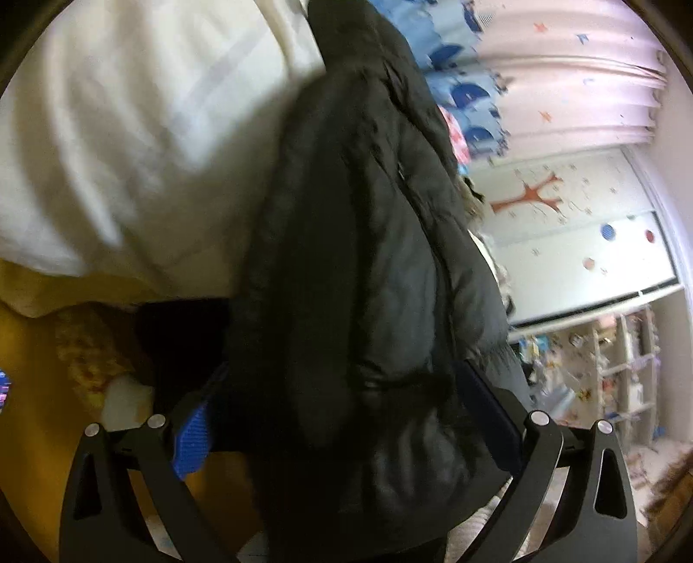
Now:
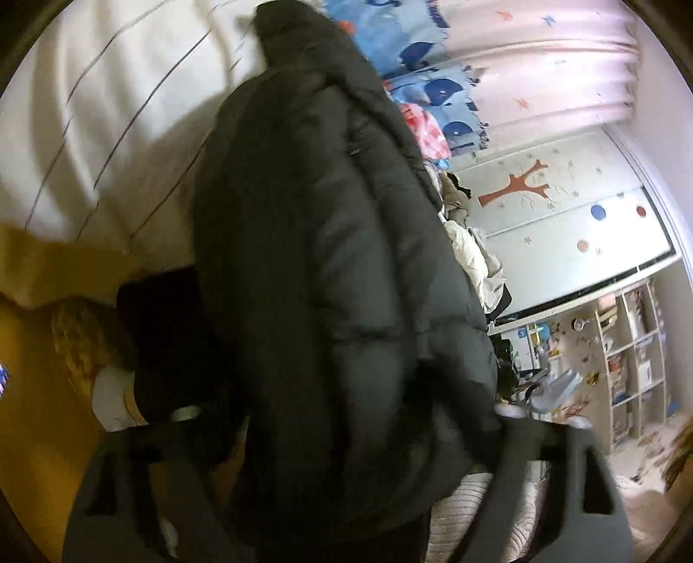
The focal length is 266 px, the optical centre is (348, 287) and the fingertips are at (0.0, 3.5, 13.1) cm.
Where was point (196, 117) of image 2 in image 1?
[249, 136]
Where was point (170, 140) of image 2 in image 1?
[214, 166]
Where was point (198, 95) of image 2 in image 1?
[250, 105]
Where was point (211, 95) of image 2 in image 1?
[265, 106]
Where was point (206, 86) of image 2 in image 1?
[260, 92]
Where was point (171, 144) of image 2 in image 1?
[216, 172]
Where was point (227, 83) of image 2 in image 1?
[287, 89]
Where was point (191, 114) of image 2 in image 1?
[242, 131]
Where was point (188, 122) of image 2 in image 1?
[237, 144]
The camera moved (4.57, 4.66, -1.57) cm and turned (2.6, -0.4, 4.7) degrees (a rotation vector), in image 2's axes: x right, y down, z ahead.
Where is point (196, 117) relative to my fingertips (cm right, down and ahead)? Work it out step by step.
Same point in image 1: (249, 136)
Lens distortion: too large to triangulate
Depth ~ 11.9 cm
Right of the camera ~ -9.3 cm
Down from the camera ~ -10.5 cm
Offset = (right, down, depth) - fingertips = (-9.3, -10.5, 11.9) - (0.0, 3.5, 13.1) = (-9.3, -14.0, -1.2) cm
If I closed now, would that point be between the fingertips? no
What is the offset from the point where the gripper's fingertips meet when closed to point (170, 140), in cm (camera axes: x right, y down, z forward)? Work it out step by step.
Same point in image 1: (214, 166)
Lens distortion: too large to triangulate
Depth ~ 11.1 cm
Right of the camera ~ -10.4 cm
Down from the camera ~ -8.6 cm
Offset = (right, down, depth) - fingertips = (-10.4, -8.6, 11.1) - (0.0, 3.5, 13.1) = (-10.4, -12.1, -2.0) cm
If I closed now, would that point be between the fingertips? no
